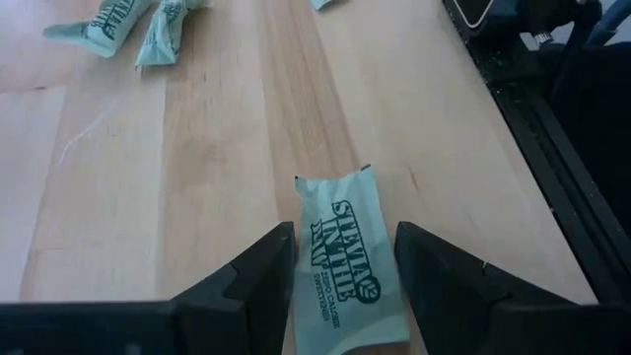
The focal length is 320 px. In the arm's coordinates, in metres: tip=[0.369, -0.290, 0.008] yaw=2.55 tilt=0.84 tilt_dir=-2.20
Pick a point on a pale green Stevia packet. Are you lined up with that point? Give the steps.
Pale green Stevia packet: at (339, 261)
Spot straight below the gripper: (347, 236)
Error right in the picture ≈ -0.004 m
Error up in the picture ≈ -0.011 m
Picture right, in the arm's axes = (cos(yaw), sin(yaw)) = (cos(2.55), sin(2.55)) = (-0.830, 0.558)
Picture up, in the arm's axes = (-sin(yaw), cos(yaw)) = (-0.558, -0.830)
Move = error right × picture right + error up × picture up = -0.004 × (-0.830, 0.558) + (-0.011) × (-0.558, -0.830) = (0.009, 0.007) m
Goal = tip + move = (0.369, -0.290) + (0.009, 0.007) = (0.378, -0.283) m
Length of the move = √(0.009² + 0.007²) = 0.011 m
Lined up (within 0.02 m)? 0.011 < 0.02, so yes
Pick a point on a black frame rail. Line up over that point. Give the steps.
Black frame rail: at (552, 148)
Spot straight below the gripper: (347, 236)
Error right in the picture ≈ 0.074 m
Error up in the picture ≈ 0.029 m
Picture right, in the arm's axes = (cos(yaw), sin(yaw)) = (cos(2.55), sin(2.55)) = (-0.830, 0.558)
Picture up, in the arm's axes = (-sin(yaw), cos(yaw)) = (-0.558, -0.830)
Move = error right × picture right + error up × picture up = 0.074 × (-0.830, 0.558) + 0.029 × (-0.558, -0.830) = (-0.078, 0.017) m
Goal = tip + move = (0.369, -0.290) + (-0.078, 0.017) = (0.291, -0.273) m
Length of the move = √((-0.078)² + 0.017²) = 0.080 m
Lined up before the move (within 0.02 m)? 0.080 ≥ 0.02, so no
